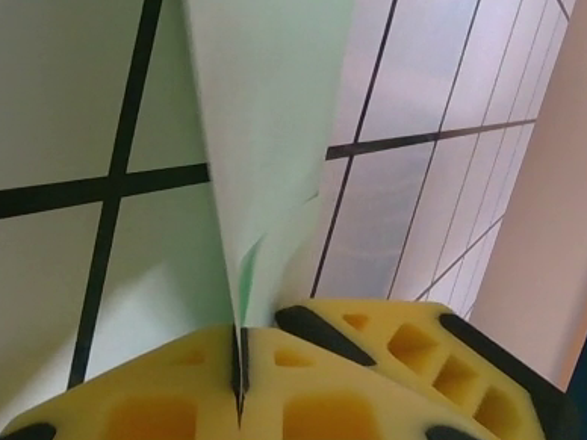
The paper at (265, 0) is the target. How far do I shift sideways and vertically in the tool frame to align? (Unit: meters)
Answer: 0.005 m to the right, then 0.046 m up
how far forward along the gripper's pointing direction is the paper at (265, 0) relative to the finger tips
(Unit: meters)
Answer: 0.043 m
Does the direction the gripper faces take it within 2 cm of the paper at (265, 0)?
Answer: no
